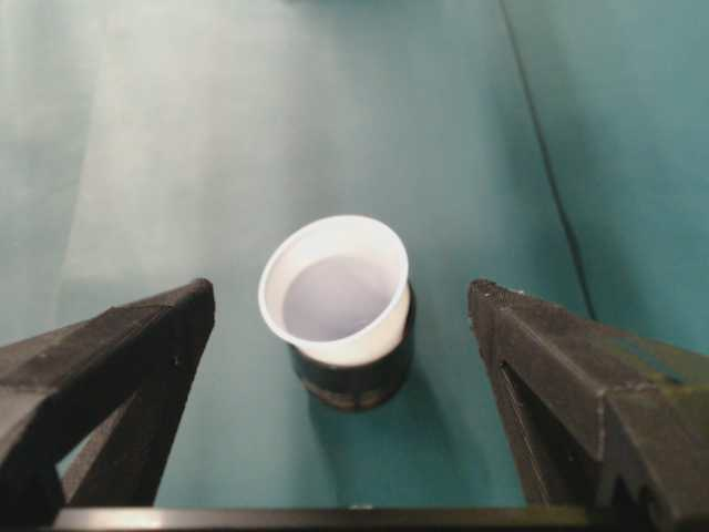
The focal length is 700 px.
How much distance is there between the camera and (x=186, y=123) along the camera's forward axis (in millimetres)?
539

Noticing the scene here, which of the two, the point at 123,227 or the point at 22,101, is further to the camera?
the point at 22,101

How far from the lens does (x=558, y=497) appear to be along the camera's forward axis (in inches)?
3.73

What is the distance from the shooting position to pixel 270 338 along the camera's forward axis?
43.0 cm

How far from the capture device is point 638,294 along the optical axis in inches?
17.20

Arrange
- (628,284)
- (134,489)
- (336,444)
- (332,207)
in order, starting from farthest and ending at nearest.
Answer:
1. (332,207)
2. (628,284)
3. (336,444)
4. (134,489)

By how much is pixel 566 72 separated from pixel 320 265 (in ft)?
0.981

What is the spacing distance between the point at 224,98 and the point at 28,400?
1.719 feet

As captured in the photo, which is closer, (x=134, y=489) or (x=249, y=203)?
(x=134, y=489)

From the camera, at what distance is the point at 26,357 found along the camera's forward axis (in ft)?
0.249

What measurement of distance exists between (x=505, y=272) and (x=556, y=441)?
357 millimetres

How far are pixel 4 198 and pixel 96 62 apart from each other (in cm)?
15.6

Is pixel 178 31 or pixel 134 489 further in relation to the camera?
pixel 178 31

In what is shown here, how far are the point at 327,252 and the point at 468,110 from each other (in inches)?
8.55

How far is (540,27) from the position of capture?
0.587m

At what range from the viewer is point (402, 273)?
1.104 feet

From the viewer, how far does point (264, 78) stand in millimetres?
564

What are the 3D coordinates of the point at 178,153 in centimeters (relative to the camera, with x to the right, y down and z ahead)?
(-14.3, -10.9, 52.1)

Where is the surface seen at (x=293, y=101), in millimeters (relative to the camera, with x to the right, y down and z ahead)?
(-60, -156, 547)

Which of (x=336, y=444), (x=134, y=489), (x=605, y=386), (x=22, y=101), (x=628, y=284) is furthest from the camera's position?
(x=22, y=101)

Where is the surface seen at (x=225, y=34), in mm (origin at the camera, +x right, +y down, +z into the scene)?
(-124, -229, 598)

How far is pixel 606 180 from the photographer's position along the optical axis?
0.490m

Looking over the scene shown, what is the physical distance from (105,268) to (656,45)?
1.533 ft
